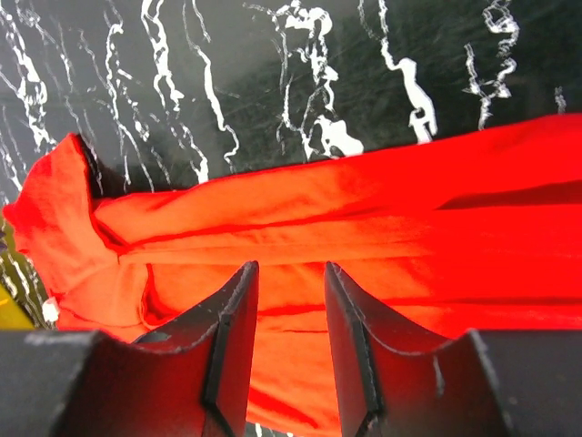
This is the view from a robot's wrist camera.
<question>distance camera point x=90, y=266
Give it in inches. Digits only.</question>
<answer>14.5</answer>
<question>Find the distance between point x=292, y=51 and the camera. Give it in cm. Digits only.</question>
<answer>23.1</answer>
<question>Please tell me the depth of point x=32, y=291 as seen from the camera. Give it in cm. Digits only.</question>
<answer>53.0</answer>
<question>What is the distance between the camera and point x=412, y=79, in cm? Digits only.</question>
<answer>20.2</answer>
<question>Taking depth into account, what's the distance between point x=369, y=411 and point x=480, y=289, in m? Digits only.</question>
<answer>0.178</answer>
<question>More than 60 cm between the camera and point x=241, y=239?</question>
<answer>No</answer>
